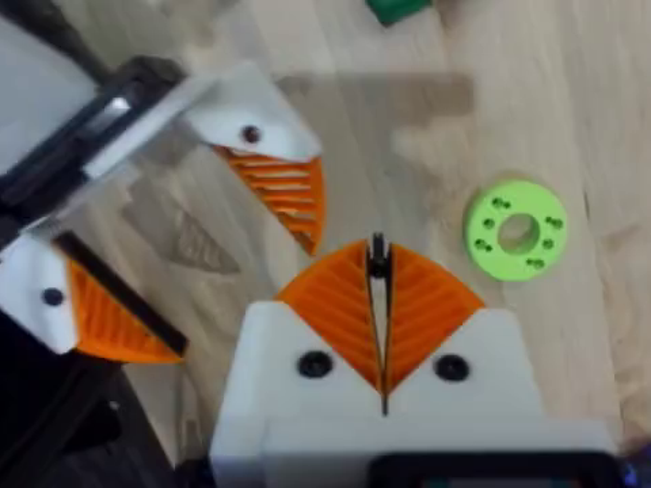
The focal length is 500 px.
Query: What's the straight distance from the spot at pixel (490, 102) over to the spot at pixel (389, 167) (cm)? Roughly is fine. Return JSON.
Result: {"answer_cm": 10}
Query: Depth reading at the spot at pixel (389, 167) (cm)? Roughly is fine. Return JSON.
Result: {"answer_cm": 42}
Query: Range to the spot at pixel (471, 204) (cm)? Roughly is fine. Return JSON.
Result: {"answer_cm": 42}
Query: Give the depth of the spot at pixel (258, 296) relative to the camera. Use cm. Roughly is fine. Return JSON.
Result: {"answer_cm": 45}
Query: nearer the camera? the spot at pixel (490, 102) or the spot at pixel (605, 381)
Return JSON.
Result: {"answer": "spot at pixel (490, 102)"}
Query: From the camera's point of view, how much farther is the spot at pixel (389, 52) than the spot at pixel (107, 277) (cm)? Roughly is fine. Return JSON.
Result: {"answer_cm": 12}
Query: Any idea how far the spot at pixel (107, 277) is from the spot at pixel (471, 204) (cm)? Roughly is fine. Return JSON.
Result: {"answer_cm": 29}
